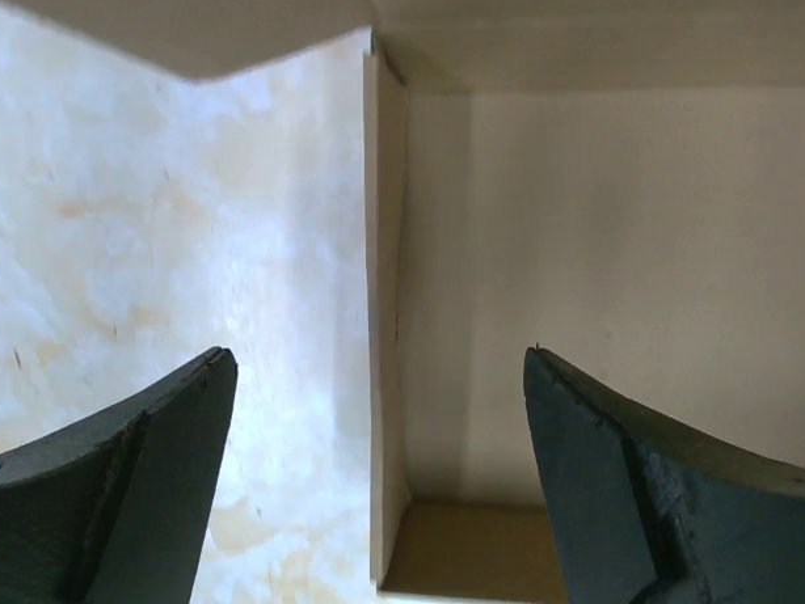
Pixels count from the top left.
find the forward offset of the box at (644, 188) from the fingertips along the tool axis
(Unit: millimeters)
95 mm

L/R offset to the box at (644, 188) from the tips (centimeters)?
10.6 cm right

